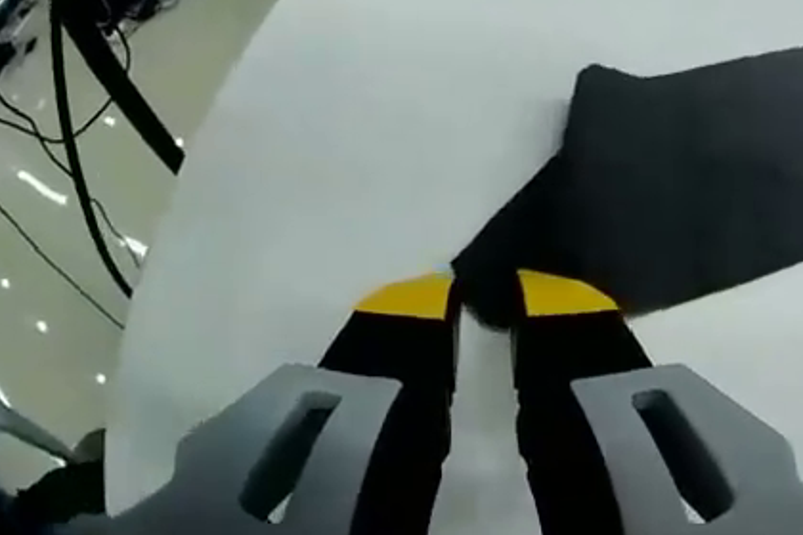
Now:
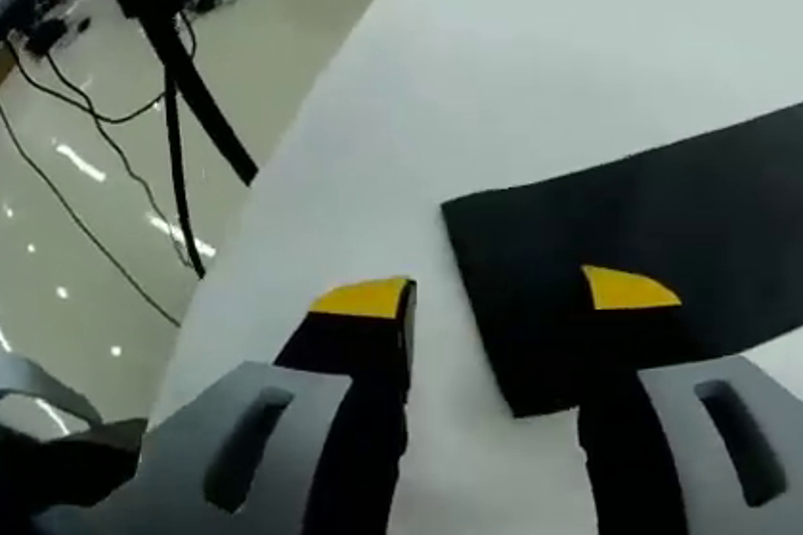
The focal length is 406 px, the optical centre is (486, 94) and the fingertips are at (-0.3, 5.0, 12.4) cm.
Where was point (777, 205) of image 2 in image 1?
[732, 169]
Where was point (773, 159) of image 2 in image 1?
[725, 119]
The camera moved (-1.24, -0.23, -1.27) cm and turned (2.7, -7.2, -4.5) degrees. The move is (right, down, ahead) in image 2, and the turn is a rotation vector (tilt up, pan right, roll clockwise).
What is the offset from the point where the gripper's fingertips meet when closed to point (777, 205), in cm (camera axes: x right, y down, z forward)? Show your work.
In image 1: (732, 169)
Lens distortion: too large to triangulate
Estimated depth ≈ 15.2 cm
Right of the camera ≈ 13.9 cm
Down from the camera ≈ 5.3 cm
Offset = (right, down, depth) - fingertips = (13.9, 5.3, 15.2) - (-0.3, 5.0, 12.4) = (14.2, 0.3, 2.8) cm
Between the fingers? no
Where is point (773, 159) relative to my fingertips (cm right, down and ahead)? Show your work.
In image 1: (725, 119)
Lens distortion: too large to triangulate
Estimated depth ≈ 17.1 cm
Right of the camera ≈ 14.9 cm
Down from the camera ≈ 3.4 cm
Offset = (right, down, depth) - fingertips = (14.9, 3.4, 17.1) - (-0.3, 5.0, 12.4) = (15.2, -1.6, 4.7) cm
Between the fingers? no
